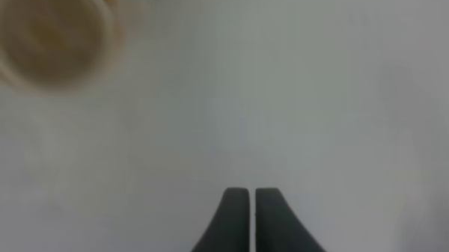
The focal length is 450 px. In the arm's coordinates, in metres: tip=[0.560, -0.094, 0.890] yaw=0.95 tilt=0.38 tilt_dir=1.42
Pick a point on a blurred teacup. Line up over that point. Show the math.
Blurred teacup: pixel (53, 29)
Spot straight below the gripper: (158, 81)
Gap right in the picture ~ -0.055 m
Gap up in the picture ~ 0.033 m
Picture right, in the arm's axes = (cos(yaw), sin(yaw)) = (cos(0.95), sin(0.95)) = (0.582, 0.813)
Picture up, in the arm's axes = (-sin(yaw), cos(yaw)) = (-0.813, 0.582)
Move = gap right * picture right + gap up * picture up = -0.055 * (0.582, 0.813) + 0.033 * (-0.813, 0.582) = (-0.059, -0.026) m
Goal = tip + move = (0.560, -0.094) + (-0.059, -0.026) = (0.501, -0.120) m
Distance to move = sqrt((-0.059)**2 + (-0.026)**2) = 0.064 m
Lined up before the move (within 0.02 m)? 0.064 >= 0.02, so no
